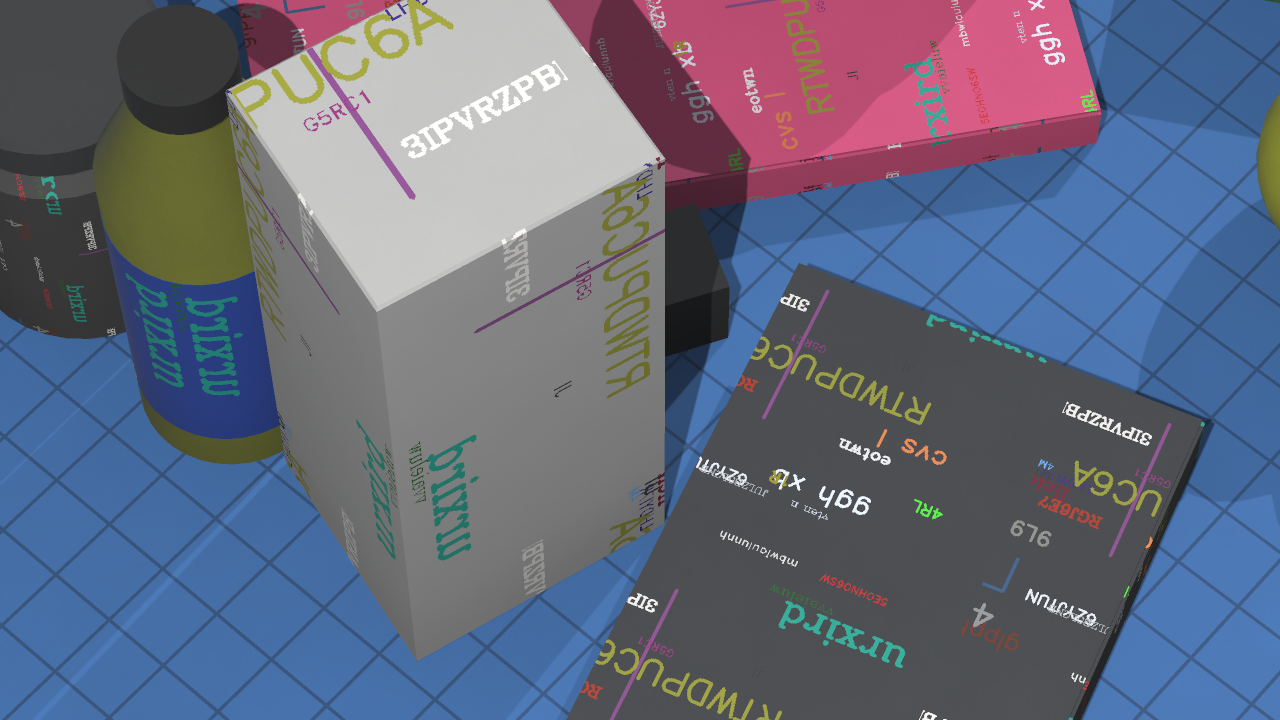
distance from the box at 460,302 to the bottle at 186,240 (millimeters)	105
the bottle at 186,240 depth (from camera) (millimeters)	1090
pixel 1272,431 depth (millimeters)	1197
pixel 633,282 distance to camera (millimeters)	1058
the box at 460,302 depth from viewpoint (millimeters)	1016
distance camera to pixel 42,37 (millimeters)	1141
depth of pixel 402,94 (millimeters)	1025
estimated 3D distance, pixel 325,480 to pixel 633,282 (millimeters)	136
